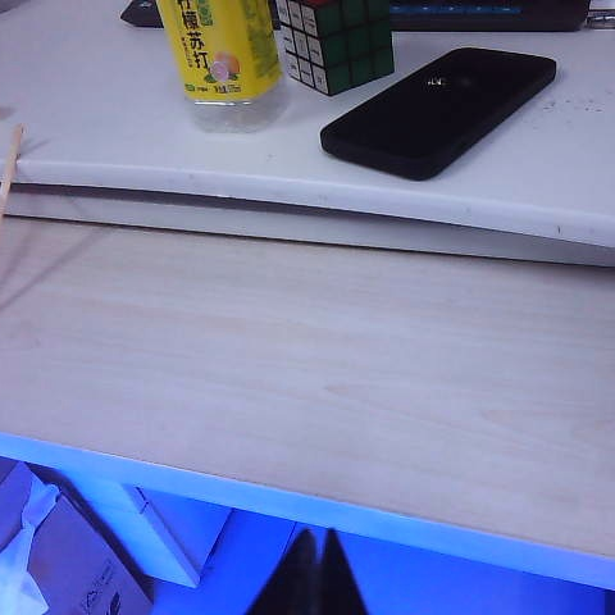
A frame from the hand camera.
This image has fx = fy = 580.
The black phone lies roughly 0.31 m from the fingertips.
